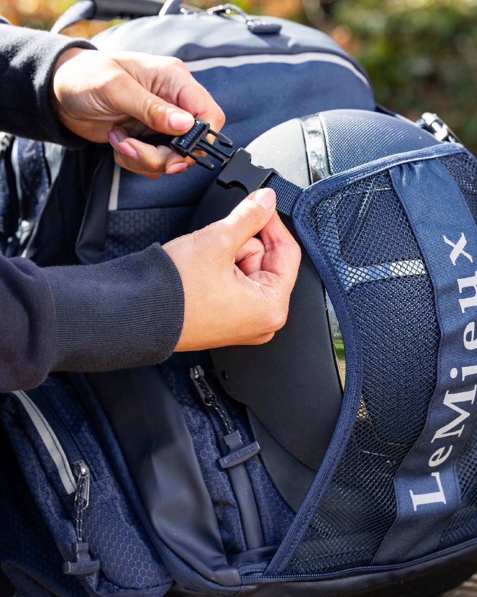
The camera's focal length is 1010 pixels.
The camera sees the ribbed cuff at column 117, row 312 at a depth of 67.6 cm.
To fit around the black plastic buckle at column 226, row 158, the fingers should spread 3.3 cm.
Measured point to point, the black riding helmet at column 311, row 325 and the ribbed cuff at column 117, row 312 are 16.7 cm apart.
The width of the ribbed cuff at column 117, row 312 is 9.0 cm.
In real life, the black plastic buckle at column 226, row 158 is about 7.7 cm long.
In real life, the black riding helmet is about 30.4 cm long.
